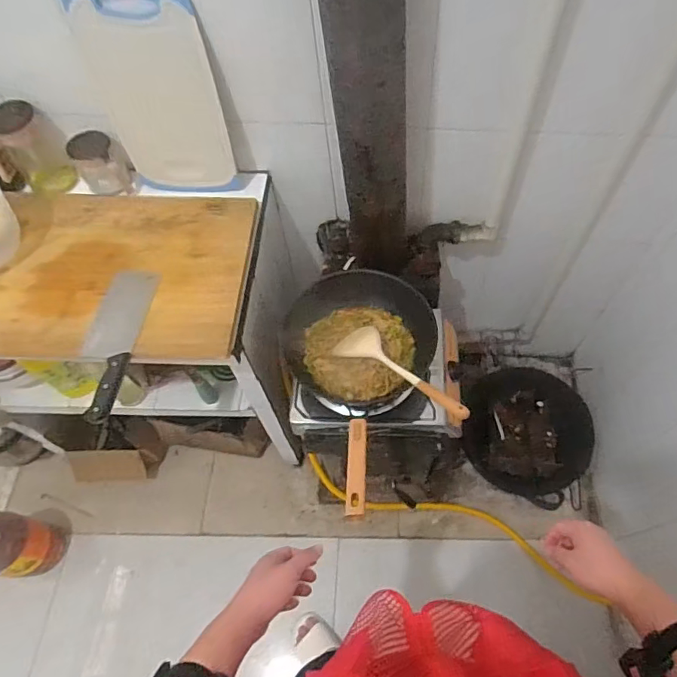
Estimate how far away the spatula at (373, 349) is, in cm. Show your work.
Edge pixels: (337, 343), (469, 415)
Real size ≈ 29.7 cm
Size in pixels = √((469 - 337)² + (415 - 343)²) = 150 px
Focal length ≈ 480 px
Depth = focal length × real size / size in pixels = 480 × 29.7 / 150 = 95.0 cm
